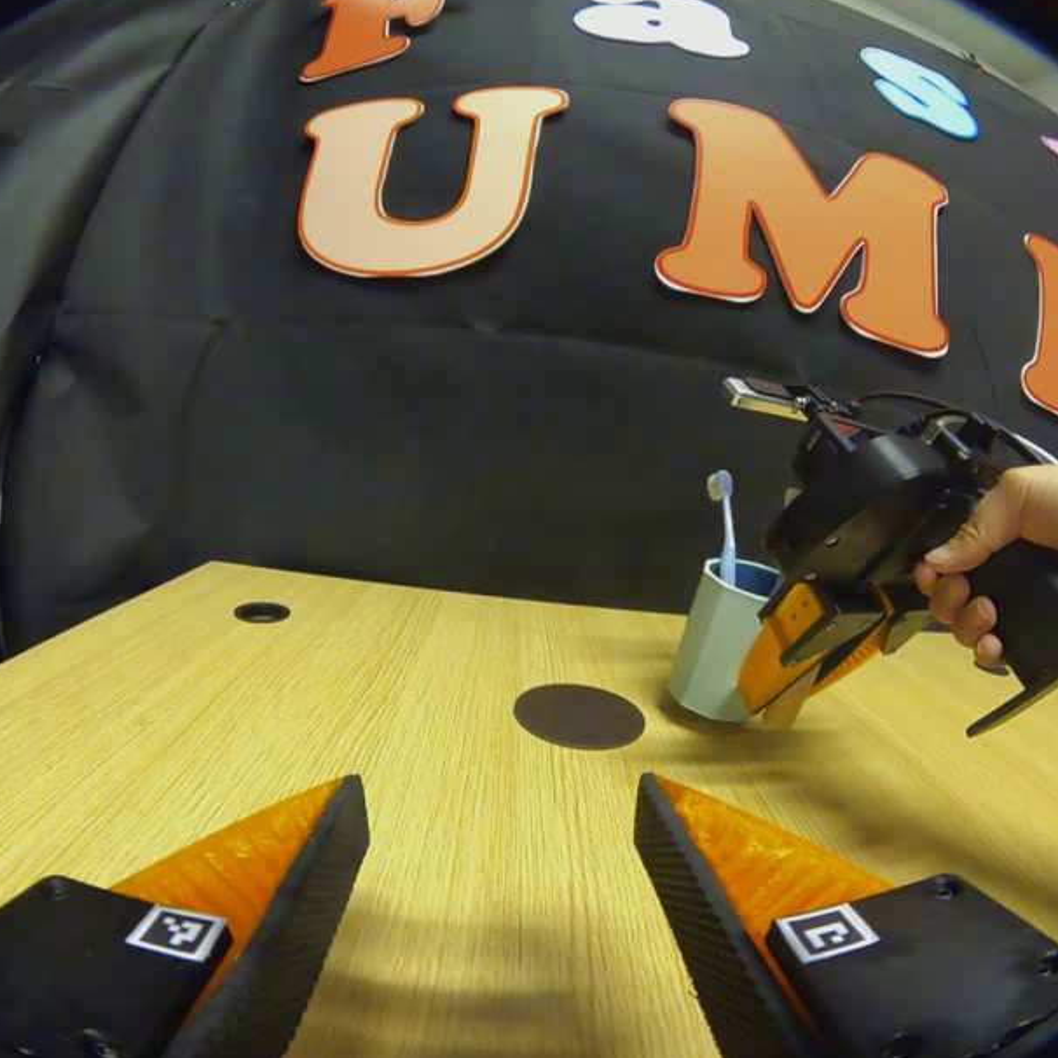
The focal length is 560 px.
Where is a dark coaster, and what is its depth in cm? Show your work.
Location: (568, 714)
Edges: (513, 709), (644, 724)
Size in pixels = √((644 - 513)² + (724 - 709)²) = 132 px
Real size ≈ 9.8 cm
Depth = focal length · real size / size in pixels = 560 · 9.8 / 132 = 41.6 cm
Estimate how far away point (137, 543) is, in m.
0.56
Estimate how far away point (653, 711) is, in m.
0.41
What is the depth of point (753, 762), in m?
0.34
